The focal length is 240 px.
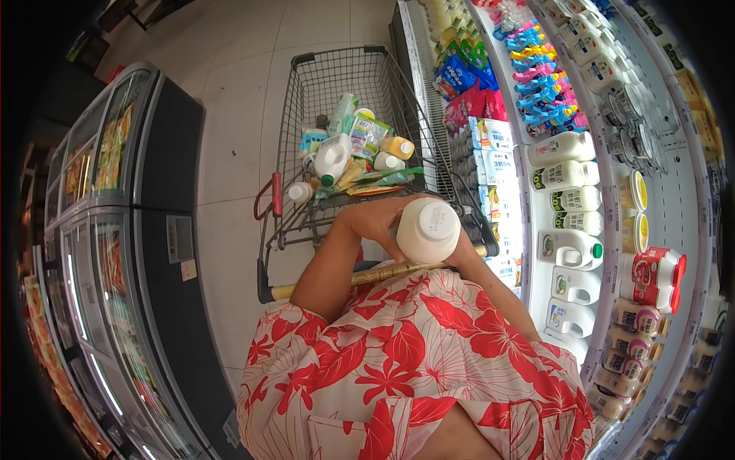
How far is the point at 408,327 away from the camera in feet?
0.825

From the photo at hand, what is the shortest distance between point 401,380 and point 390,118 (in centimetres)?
100.4

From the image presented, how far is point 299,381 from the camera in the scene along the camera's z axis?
0.612ft

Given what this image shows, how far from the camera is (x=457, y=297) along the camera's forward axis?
34.5 cm

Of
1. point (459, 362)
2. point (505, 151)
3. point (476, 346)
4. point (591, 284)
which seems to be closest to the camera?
point (459, 362)

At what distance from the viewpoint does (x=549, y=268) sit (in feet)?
2.138

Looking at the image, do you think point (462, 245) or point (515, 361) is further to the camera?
point (462, 245)

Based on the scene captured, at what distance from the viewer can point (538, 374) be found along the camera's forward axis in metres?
0.191

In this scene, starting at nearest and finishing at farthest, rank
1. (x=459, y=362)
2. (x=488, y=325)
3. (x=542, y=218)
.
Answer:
(x=459, y=362), (x=488, y=325), (x=542, y=218)

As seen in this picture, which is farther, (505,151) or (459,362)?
(505,151)

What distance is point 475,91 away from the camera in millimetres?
749

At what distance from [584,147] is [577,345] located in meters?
0.613

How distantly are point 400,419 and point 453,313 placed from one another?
191 mm

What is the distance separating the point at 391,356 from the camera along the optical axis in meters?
0.217

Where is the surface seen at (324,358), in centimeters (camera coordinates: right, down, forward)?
(-5.3, 12.2, 22.1)

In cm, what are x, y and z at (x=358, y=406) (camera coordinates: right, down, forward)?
(-1.5, 14.5, 17.1)

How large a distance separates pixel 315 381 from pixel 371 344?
0.074 m

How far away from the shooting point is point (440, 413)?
14.9cm

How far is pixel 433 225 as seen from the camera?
0.226 meters

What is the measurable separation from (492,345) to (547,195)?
0.658 meters

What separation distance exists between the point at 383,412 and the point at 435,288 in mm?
230

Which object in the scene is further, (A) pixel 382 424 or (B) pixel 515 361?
(B) pixel 515 361

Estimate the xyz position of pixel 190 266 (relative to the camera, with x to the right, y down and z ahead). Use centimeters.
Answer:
(-120.0, 16.2, 117.7)
